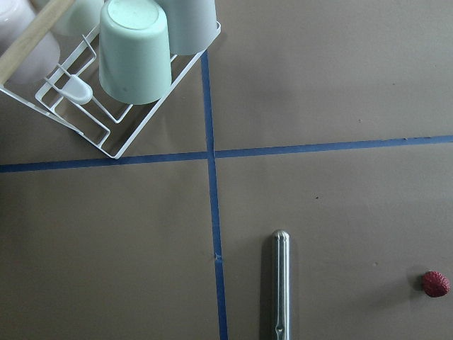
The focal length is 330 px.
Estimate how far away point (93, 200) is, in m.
0.420
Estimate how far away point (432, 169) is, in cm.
44.4
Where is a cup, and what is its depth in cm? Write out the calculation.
Location: (134, 49)
Opposite edges: (100, 52), (169, 52)
Size in the image = 169 − 100 = 69 px
True size ≈ 6.3 cm
Depth = focal length × true size / size in the image = 330 × 6.3 / 69 = 30.1 cm
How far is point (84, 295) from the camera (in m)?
0.409
